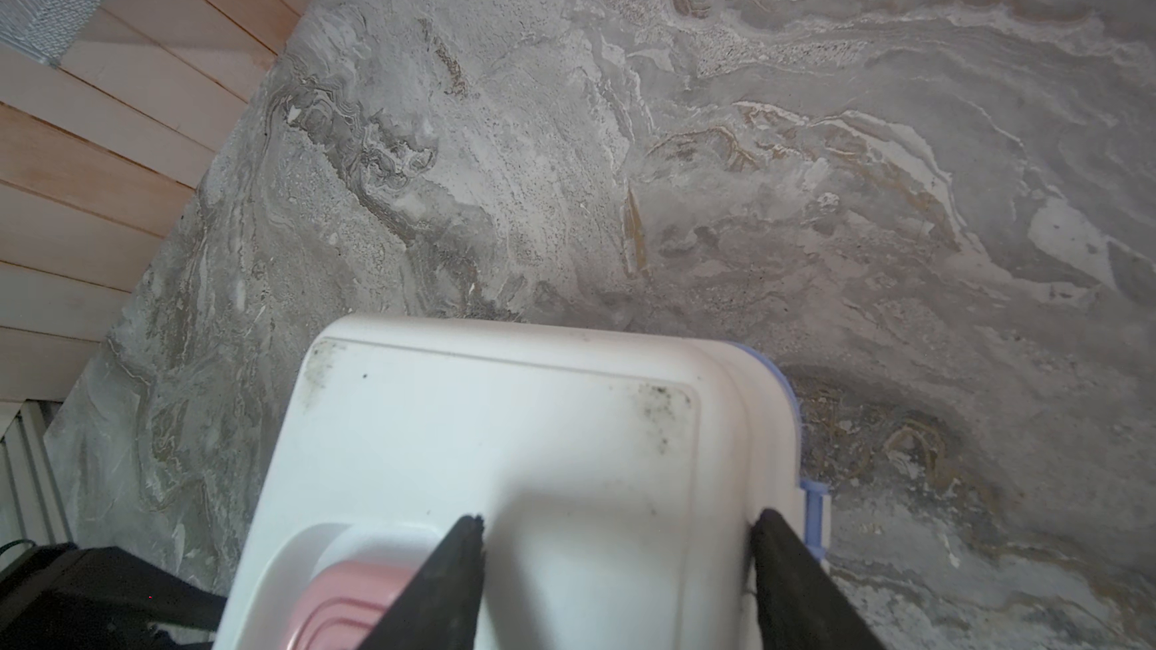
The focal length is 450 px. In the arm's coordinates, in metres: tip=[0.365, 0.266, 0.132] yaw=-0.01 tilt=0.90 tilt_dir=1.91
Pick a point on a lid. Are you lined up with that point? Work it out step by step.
Lid: at (519, 433)
Going straight down, the gripper lands at: (602, 540)
Gap right in the image ≈ -0.017 m
Gap up in the image ≈ 0.021 m
Image right, in the arm's axes = (cos(yaw), sin(yaw)) = (cos(-0.01), sin(-0.01)) = (1.000, -0.010)
Image up, in the arm's axes = (-sin(yaw), cos(yaw)) = (0.010, 1.000)
Move = gap right × image right + gap up × image up = -0.017 × (1.000, -0.010) + 0.021 × (0.010, 1.000) = (-0.017, 0.021) m
Target = tip + move = (0.365, 0.266) + (-0.017, 0.021) = (0.348, 0.287) m
Distance to move = √((-0.017)² + 0.021²) = 0.027 m
Lined up (within 0.02 m)? 0.027 ≥ 0.02, so no
